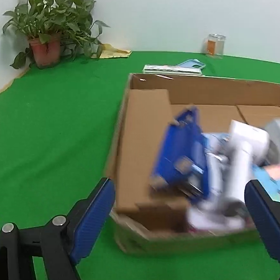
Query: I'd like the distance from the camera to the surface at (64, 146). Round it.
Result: about 38 cm
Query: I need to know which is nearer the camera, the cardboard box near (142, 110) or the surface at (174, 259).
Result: the surface at (174, 259)
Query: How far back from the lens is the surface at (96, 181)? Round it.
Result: about 31 cm
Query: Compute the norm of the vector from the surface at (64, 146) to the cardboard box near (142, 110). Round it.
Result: about 18 cm
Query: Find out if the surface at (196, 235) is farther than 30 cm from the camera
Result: no
